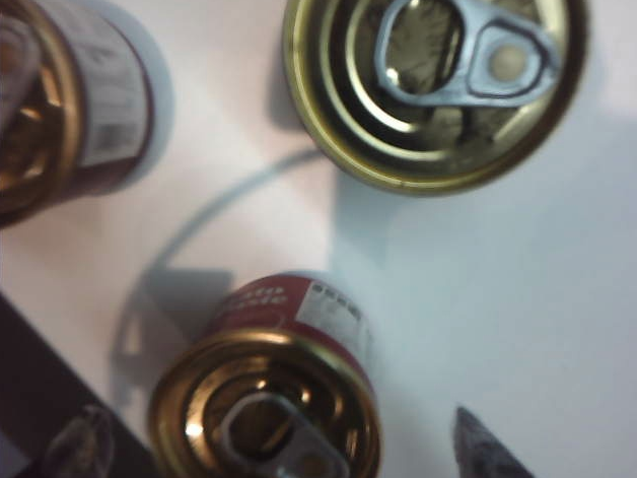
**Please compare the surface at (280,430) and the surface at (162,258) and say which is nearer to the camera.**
surface at (280,430)

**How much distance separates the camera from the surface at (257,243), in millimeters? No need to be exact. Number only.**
135

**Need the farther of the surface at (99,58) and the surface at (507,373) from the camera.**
surface at (507,373)

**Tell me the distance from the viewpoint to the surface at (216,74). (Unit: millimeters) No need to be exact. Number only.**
125

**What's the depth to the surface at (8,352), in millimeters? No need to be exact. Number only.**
154

